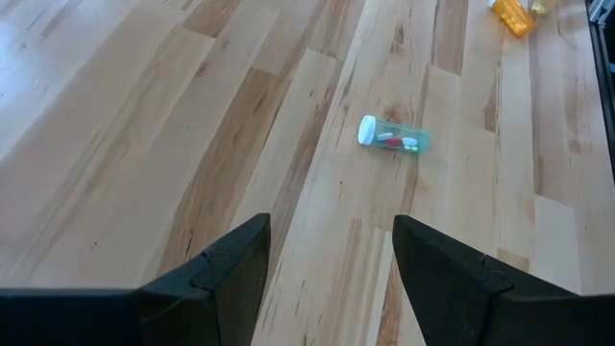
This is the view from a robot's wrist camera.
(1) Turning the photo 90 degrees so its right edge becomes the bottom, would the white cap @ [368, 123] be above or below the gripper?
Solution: below
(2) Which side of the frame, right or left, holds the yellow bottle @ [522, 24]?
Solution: right
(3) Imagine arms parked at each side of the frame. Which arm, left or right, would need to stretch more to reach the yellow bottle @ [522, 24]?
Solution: left
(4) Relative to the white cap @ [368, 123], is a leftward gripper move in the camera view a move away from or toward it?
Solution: away from
